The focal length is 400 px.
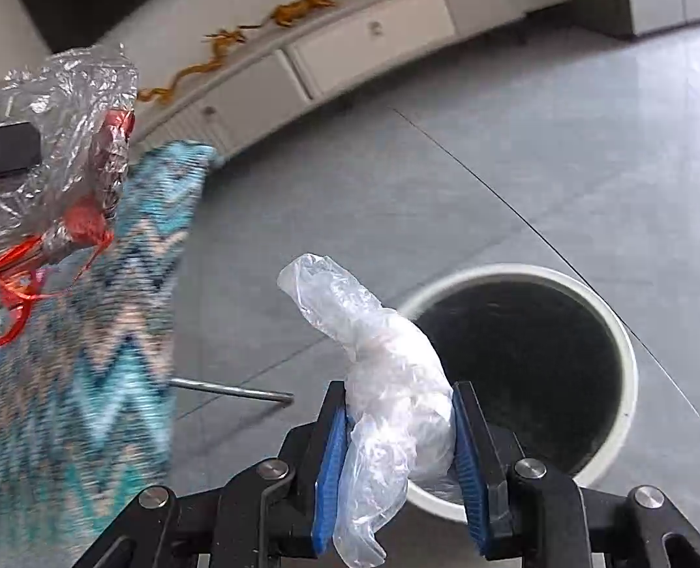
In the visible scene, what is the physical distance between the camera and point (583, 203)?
710 millimetres

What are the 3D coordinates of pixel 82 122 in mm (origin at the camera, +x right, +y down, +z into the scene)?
(-109, -63, 125)

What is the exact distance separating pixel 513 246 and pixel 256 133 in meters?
1.002

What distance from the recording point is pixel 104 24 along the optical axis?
1051mm

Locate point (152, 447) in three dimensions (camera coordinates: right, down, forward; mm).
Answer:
(-120, 95, 204)

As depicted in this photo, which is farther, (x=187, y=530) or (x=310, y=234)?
(x=310, y=234)

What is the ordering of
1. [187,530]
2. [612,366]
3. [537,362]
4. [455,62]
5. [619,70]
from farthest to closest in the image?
[455,62]
[619,70]
[537,362]
[612,366]
[187,530]

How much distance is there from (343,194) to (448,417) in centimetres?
101.8

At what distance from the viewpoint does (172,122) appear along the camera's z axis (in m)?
1.207

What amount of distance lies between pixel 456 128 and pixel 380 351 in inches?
43.64

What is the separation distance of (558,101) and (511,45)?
1.940 ft

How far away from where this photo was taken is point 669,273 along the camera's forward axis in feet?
1.739

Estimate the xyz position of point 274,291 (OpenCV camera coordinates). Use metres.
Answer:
(-0.180, 0.017, 0.944)

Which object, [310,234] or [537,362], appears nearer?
[537,362]

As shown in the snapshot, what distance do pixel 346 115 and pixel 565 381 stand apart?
133.2 centimetres

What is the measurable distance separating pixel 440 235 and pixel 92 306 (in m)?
0.697

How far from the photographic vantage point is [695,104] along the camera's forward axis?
738 millimetres

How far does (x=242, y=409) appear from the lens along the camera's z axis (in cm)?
75.8

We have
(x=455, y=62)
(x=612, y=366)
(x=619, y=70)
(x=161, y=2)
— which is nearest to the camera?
(x=612, y=366)

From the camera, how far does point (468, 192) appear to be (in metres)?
0.873

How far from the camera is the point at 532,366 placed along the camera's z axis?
0.421 meters

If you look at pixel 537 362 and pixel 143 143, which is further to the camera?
pixel 143 143

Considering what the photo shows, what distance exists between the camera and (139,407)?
0.213m
